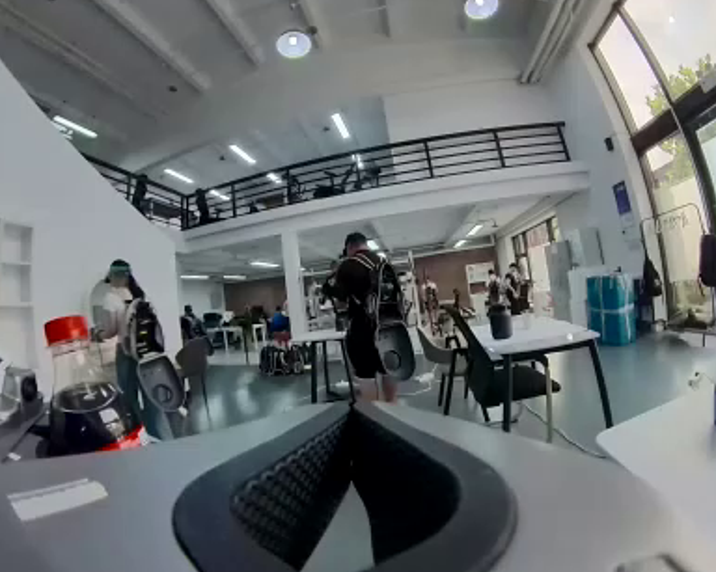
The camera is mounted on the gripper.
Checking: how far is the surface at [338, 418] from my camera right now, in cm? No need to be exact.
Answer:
About 10 cm
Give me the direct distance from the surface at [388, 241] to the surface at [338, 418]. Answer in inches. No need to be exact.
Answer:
About 235 in
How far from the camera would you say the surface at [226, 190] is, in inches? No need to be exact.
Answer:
About 222 in
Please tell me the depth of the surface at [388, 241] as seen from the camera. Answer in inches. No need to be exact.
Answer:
About 234 in
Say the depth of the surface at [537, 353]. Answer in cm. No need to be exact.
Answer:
About 136 cm
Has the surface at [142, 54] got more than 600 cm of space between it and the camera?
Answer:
No
